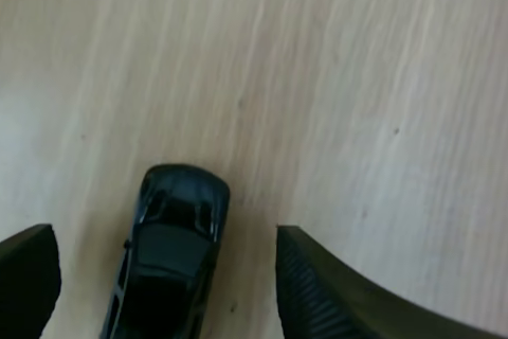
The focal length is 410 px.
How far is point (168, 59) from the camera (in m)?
0.138
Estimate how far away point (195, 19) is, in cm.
13.9
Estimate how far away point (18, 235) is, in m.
0.103
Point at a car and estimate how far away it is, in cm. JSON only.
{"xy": [163, 279], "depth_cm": 11.1}
